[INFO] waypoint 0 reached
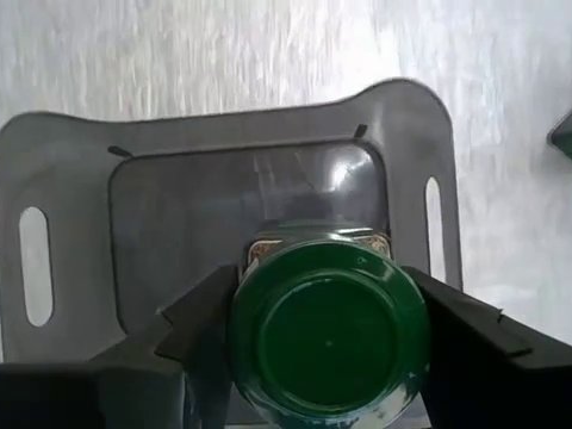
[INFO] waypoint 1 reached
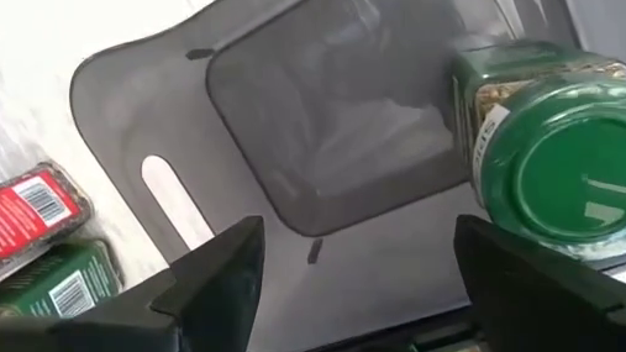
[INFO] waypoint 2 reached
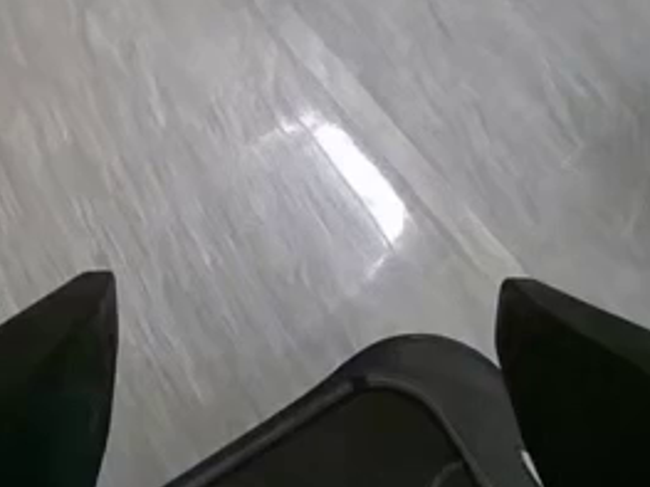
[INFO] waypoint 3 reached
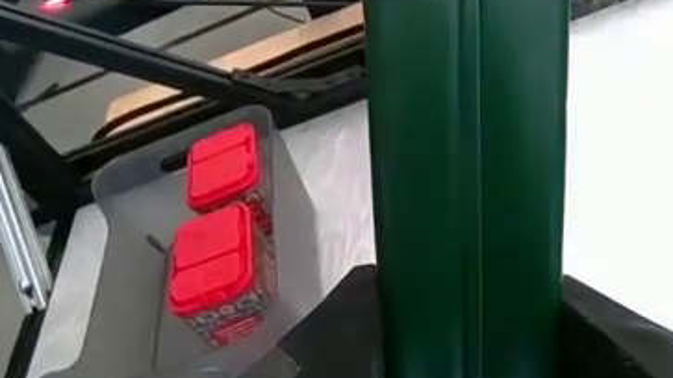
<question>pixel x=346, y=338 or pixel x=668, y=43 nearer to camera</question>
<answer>pixel x=346, y=338</answer>
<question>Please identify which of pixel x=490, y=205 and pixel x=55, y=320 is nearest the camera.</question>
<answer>pixel x=490, y=205</answer>
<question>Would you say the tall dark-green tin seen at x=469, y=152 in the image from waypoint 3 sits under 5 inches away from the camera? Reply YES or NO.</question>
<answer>YES</answer>
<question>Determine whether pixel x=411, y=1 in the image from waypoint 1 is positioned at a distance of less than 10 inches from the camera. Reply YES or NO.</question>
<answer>YES</answer>
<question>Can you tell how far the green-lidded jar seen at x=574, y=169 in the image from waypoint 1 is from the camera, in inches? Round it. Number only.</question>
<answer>3</answer>
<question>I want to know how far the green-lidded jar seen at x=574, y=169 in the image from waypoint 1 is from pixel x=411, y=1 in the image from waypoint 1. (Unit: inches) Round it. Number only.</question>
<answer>5</answer>
